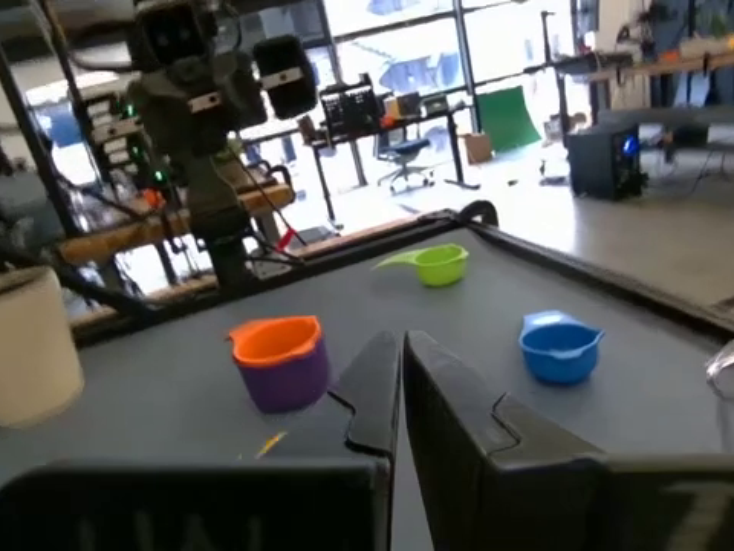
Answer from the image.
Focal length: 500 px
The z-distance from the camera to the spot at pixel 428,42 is 4206 millimetres.
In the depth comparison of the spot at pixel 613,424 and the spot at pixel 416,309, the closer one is the spot at pixel 613,424.
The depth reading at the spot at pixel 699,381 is 340 millimetres.
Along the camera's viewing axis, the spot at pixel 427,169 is 4249 millimetres out.
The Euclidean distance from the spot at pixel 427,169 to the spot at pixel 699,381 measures 4039 millimetres.
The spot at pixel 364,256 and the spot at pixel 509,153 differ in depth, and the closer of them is the spot at pixel 364,256.
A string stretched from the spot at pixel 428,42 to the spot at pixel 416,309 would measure 4191 millimetres.
